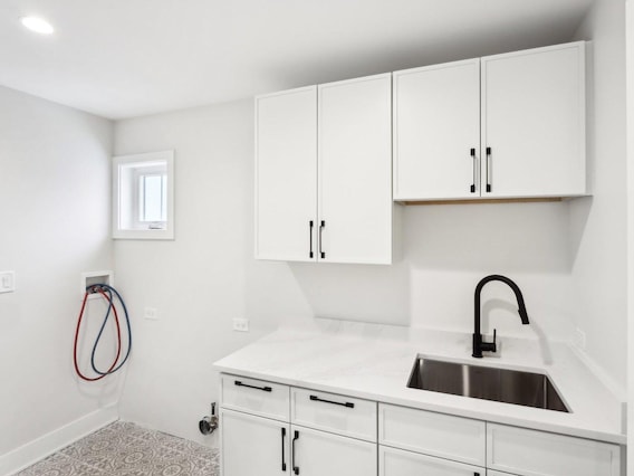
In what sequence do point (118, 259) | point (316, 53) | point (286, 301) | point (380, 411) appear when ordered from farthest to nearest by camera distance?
point (118, 259), point (286, 301), point (316, 53), point (380, 411)

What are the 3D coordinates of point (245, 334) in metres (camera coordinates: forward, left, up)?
(2.55, 0.50, -0.67)

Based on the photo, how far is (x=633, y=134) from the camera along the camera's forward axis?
693 mm

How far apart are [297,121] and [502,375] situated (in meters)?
1.64

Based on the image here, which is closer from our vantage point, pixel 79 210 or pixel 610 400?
pixel 610 400

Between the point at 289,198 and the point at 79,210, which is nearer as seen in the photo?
the point at 289,198

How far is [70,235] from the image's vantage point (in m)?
2.72

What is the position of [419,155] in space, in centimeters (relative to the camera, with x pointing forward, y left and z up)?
(174, -49, 39)

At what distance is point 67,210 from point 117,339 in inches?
43.1

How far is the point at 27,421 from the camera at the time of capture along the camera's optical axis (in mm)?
2447

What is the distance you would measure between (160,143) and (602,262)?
9.31ft

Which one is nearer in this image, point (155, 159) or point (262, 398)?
point (262, 398)

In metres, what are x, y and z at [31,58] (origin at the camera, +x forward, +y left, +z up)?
(1.96, 1.51, 0.95)

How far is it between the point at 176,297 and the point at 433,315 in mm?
1860

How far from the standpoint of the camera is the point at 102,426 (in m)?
2.92

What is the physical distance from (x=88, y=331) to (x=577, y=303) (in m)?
3.23

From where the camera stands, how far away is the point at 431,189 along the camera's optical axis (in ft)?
5.68

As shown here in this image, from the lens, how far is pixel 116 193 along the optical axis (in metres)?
3.02

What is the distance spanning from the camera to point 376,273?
2.19 m

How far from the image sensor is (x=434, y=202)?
2.00m

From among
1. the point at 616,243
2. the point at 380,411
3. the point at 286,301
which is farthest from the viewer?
the point at 286,301

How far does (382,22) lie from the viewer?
5.32ft

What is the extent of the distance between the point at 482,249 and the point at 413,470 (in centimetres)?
112
